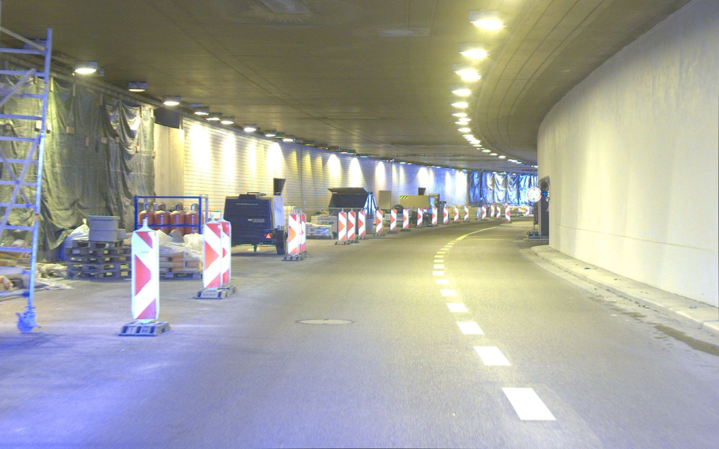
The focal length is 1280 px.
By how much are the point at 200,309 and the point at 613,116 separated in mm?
12518

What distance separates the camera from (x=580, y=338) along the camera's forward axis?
14.6 metres

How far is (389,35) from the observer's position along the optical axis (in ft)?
74.0

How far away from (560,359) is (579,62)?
14.9 m

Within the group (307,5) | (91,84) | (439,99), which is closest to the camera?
(307,5)

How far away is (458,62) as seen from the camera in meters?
26.8

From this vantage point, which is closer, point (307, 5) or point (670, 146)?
point (307, 5)

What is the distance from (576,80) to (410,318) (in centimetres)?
1523

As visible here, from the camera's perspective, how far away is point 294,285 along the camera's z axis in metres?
23.1

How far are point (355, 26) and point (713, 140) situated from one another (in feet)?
21.1

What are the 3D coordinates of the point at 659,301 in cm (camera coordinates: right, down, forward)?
(438, 118, 1861)

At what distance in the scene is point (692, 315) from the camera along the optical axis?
16.4 meters

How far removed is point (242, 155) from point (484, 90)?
18.9 metres

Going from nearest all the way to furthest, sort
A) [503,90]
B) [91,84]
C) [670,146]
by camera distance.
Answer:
[670,146]
[91,84]
[503,90]

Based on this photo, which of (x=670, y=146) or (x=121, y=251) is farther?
(x=121, y=251)

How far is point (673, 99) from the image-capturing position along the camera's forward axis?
2068 centimetres

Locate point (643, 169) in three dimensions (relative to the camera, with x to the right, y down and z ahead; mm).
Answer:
(5234, -914, 23479)

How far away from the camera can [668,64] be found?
68.6 feet

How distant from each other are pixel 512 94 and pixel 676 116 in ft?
47.6

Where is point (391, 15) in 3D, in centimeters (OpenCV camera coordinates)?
(54, -317, 2000)

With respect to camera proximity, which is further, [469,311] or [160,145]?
[160,145]

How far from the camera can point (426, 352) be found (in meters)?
13.0

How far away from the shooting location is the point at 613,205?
2720 centimetres
